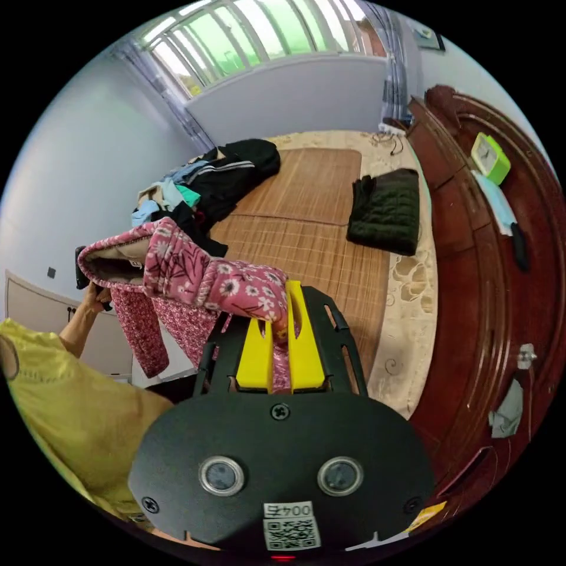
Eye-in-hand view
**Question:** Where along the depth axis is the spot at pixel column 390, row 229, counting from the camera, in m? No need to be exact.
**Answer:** Its depth is about 0.57m.

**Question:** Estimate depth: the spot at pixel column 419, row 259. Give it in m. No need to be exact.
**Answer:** Estimated at 0.55m.

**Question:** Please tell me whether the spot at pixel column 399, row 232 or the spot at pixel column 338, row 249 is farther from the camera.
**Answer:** Farther: the spot at pixel column 338, row 249

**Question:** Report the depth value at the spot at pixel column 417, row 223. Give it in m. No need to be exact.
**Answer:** Roughly 0.53m from the viewpoint.

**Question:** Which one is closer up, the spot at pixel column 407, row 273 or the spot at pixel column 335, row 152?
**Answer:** I'd say the spot at pixel column 407, row 273.

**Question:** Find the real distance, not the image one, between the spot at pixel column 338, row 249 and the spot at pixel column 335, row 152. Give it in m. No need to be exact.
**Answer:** Just about 0.82m.

